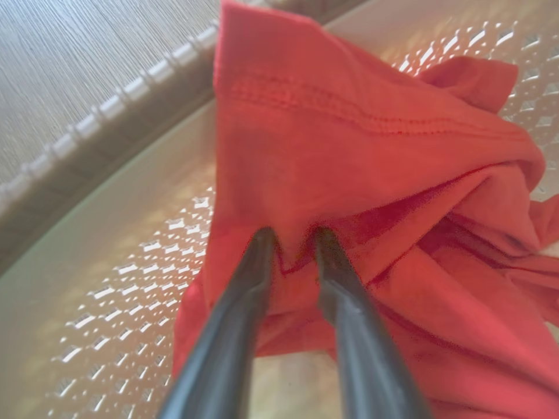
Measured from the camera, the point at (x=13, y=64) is 25.8 cm away.
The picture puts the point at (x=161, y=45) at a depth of 25.1 cm.
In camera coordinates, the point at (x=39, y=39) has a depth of 26.0 cm.
